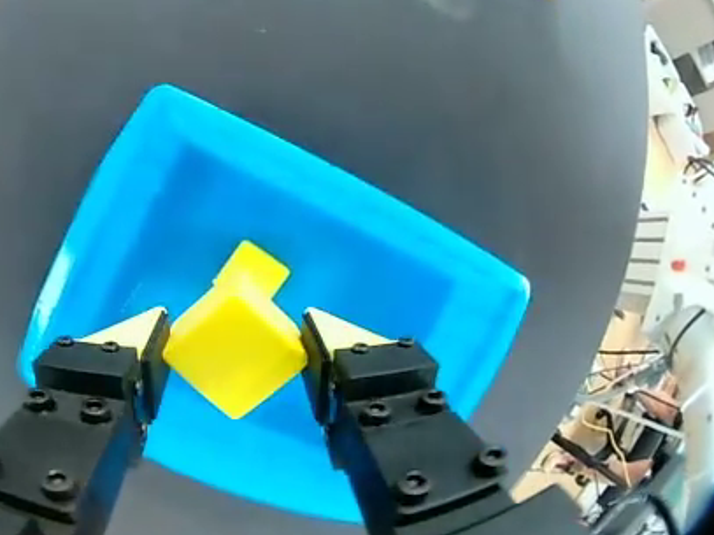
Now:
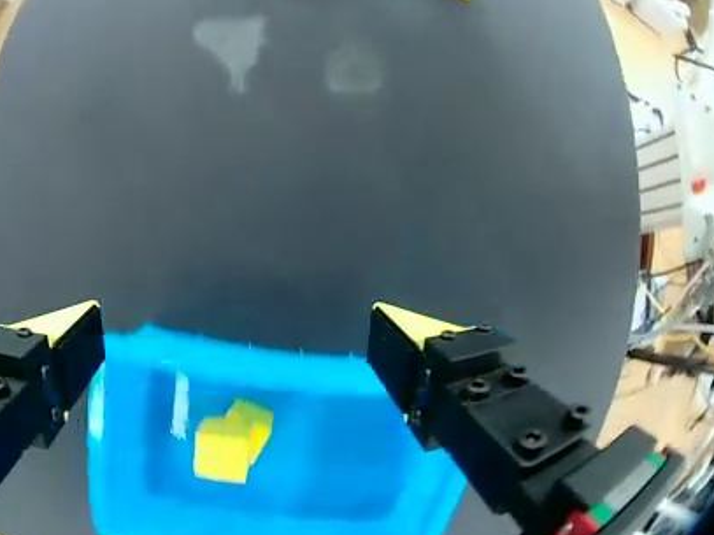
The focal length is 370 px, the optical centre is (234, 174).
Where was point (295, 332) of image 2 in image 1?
hidden
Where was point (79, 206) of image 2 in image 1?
[149, 2]
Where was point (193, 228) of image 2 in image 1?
[267, 55]
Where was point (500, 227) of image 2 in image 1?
[531, 180]
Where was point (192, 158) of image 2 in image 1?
out of view
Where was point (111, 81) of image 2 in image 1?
out of view
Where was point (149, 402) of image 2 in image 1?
[146, 229]
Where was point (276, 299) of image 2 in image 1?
[328, 151]
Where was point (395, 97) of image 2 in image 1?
[474, 30]
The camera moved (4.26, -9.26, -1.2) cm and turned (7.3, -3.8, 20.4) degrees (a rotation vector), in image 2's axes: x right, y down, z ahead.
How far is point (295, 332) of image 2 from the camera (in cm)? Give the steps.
Same point in image 1: hidden, so can't triangulate
Depth by eye ≈ 23.2 cm
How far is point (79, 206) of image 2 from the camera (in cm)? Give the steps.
Same point in image 1: (149, 2)
Lens distortion: too large to triangulate
Depth by eye ≈ 27.4 cm
